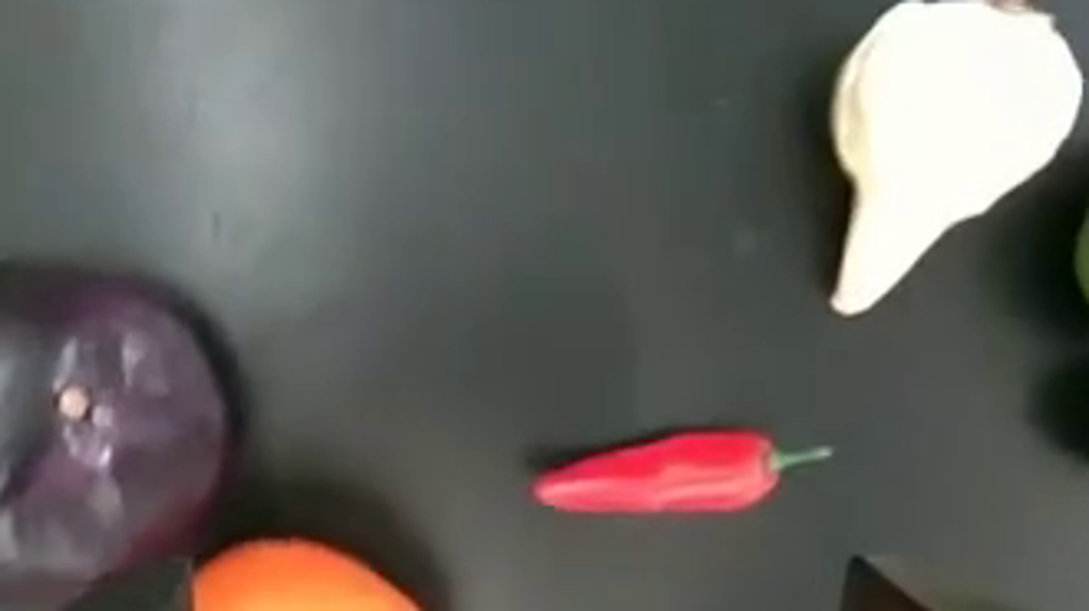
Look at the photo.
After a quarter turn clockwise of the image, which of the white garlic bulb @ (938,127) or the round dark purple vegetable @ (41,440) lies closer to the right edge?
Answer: The white garlic bulb.
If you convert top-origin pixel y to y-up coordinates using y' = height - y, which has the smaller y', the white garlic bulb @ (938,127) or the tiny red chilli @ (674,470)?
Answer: The tiny red chilli.
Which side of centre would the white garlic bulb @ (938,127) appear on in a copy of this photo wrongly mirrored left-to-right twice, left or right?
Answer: Right.
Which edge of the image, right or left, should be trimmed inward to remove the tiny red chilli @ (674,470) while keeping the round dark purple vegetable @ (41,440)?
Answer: Right.
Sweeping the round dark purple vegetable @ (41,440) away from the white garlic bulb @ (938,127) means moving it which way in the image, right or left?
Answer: Left.
